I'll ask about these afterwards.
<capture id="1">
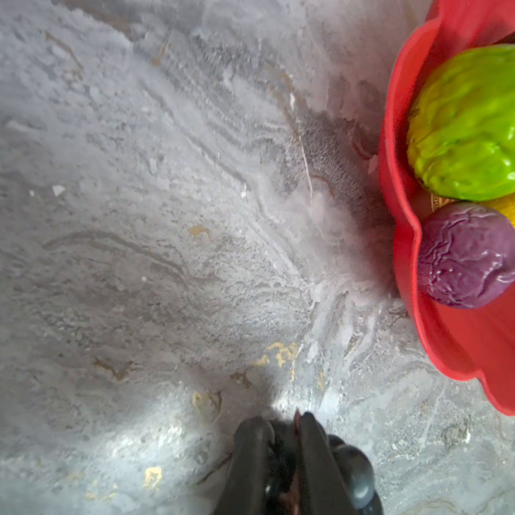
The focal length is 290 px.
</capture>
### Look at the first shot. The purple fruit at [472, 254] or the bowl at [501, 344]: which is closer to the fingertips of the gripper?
The purple fruit.

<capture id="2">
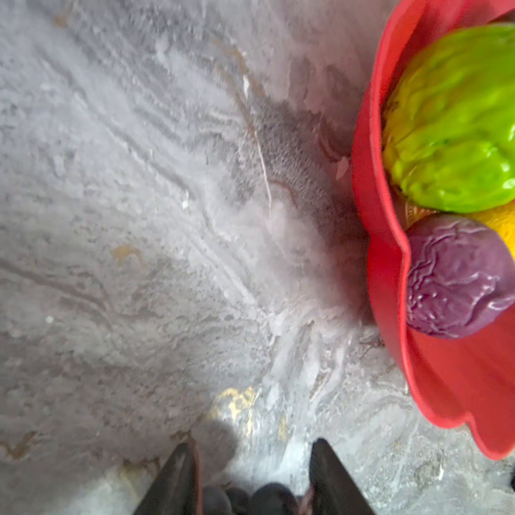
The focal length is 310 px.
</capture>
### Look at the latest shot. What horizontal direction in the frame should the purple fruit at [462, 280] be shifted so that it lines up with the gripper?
Left.

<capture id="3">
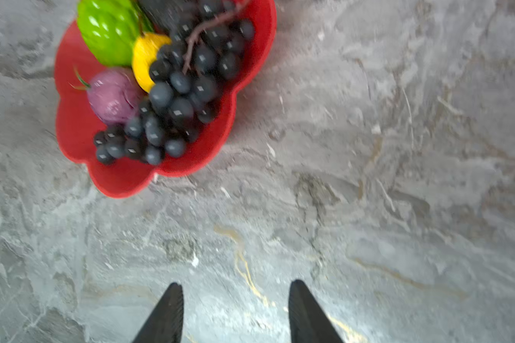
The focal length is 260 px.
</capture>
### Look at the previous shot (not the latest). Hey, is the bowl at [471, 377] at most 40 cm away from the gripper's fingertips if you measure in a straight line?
Yes.

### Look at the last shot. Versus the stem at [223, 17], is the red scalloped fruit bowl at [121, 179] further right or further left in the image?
Left.

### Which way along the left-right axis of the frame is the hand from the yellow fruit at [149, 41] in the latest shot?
Right.

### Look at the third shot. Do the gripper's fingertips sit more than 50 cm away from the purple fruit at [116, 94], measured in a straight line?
No.

